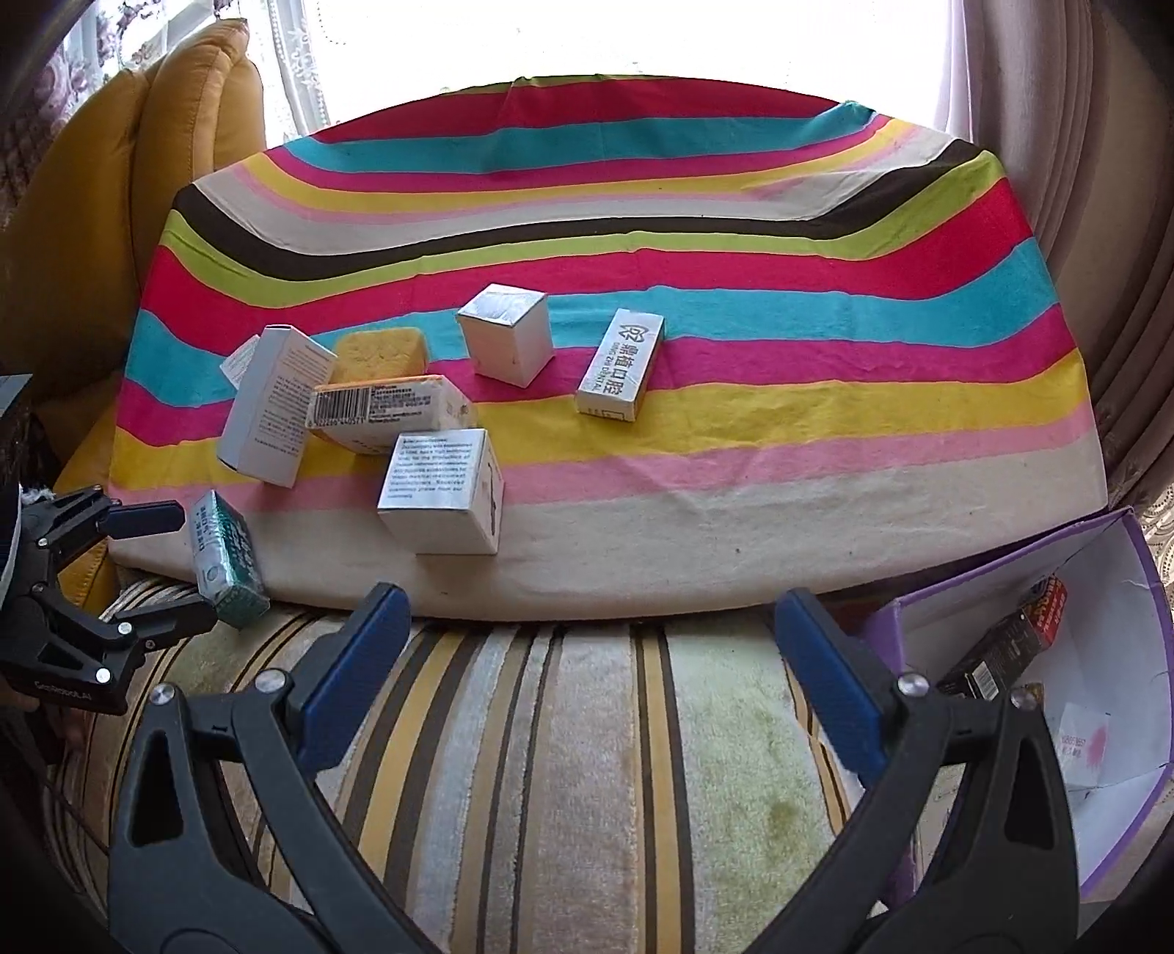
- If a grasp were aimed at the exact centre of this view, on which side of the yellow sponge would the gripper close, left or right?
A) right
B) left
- A
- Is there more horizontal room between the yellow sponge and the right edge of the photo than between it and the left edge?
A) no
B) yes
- B
